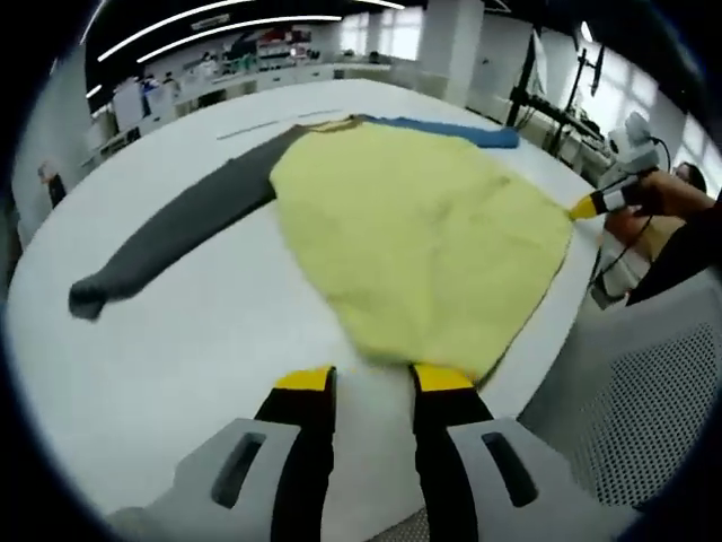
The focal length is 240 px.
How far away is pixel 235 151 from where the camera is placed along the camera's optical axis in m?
0.30

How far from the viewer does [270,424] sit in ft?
0.20

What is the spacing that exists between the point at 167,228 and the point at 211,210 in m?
0.06

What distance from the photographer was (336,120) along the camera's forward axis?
398mm

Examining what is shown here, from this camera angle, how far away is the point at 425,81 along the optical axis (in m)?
3.26

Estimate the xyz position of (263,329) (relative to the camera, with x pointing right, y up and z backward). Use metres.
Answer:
(-0.068, -0.041, -0.137)

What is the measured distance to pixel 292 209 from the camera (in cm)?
21.0

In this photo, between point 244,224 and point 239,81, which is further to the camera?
point 239,81

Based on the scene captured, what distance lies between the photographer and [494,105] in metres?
3.42

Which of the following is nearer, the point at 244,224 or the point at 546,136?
the point at 244,224

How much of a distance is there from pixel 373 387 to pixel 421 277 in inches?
3.37

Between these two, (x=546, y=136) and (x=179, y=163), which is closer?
(x=179, y=163)

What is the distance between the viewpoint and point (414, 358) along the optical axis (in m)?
0.13

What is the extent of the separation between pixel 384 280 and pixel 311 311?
54 millimetres

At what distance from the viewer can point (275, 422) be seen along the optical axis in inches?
2.44

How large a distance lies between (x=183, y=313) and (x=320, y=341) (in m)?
0.11

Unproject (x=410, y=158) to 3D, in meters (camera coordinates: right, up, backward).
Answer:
(0.052, 0.140, -0.292)

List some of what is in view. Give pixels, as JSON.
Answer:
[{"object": "large white table", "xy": [169, 339]}, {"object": "grey mesh chair", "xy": [643, 418]}]
